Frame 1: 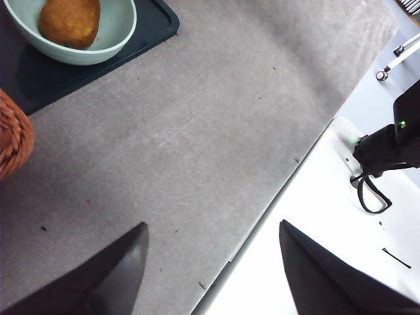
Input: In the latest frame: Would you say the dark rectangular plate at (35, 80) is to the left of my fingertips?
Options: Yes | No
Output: Yes
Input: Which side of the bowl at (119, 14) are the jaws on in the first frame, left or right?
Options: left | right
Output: right
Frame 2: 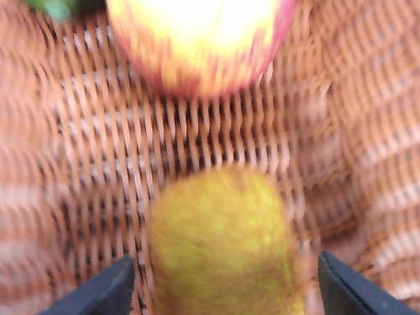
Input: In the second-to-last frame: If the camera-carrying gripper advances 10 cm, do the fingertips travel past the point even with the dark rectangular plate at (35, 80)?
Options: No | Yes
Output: No
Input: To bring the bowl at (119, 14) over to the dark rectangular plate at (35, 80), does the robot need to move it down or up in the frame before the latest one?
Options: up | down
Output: down
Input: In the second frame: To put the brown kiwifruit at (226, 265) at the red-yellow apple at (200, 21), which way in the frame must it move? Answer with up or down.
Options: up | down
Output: up
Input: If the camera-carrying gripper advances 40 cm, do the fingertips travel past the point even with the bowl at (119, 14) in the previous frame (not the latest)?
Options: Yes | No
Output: Yes
